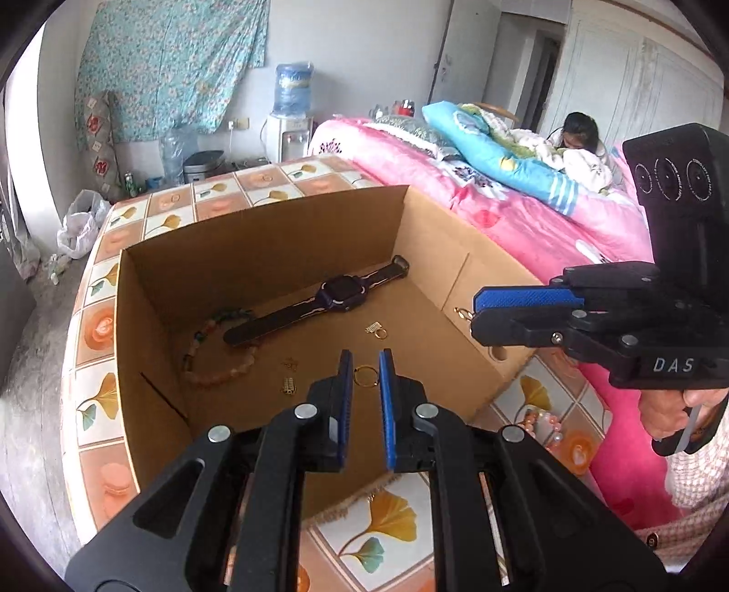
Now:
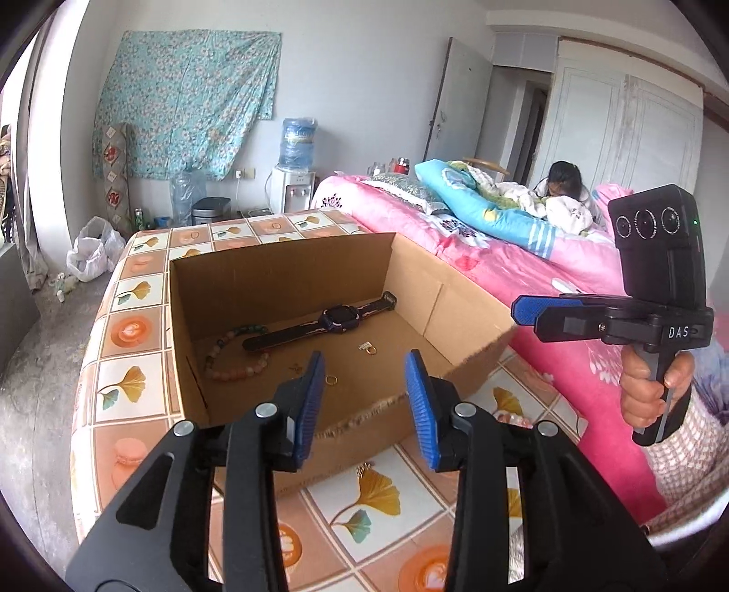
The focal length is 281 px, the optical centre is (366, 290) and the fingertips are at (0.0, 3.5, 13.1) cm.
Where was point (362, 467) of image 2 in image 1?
[372, 491]
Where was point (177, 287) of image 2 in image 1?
[134, 279]
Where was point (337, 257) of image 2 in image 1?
[338, 218]
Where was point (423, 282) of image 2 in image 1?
[440, 243]
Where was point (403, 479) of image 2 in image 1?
[424, 500]
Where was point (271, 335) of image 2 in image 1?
[259, 321]
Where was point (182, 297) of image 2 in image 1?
[146, 285]
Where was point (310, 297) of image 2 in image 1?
[306, 268]
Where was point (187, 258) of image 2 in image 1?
[156, 236]
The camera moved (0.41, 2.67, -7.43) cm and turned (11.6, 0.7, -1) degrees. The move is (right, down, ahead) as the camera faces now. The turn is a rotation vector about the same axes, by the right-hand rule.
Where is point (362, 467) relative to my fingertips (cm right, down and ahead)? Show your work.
In image 1: (372, 491)
Lens distortion: too large to triangulate
Depth: about 21.9 cm
Right of the camera: about -0.4 cm
Down from the camera: about 16.1 cm
Offset = (right, down, depth) - fingertips = (-0.4, 16.1, 21.9) - (0.0, 3.5, 13.1) = (-0.4, 12.6, 8.8) cm
Would the fingertips close on that exact spot? no
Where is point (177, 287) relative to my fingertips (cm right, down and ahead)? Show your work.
In image 1: (134, 279)
Lens distortion: too large to triangulate
Depth: about 24.2 cm
Right of the camera: about -19.5 cm
Down from the camera: about -0.4 cm
Offset = (right, down, depth) - fingertips = (-19.5, -0.4, 24.2) - (0.0, 3.5, 13.1) = (-19.5, -3.9, 11.1) cm
Would the fingertips close on that exact spot? no
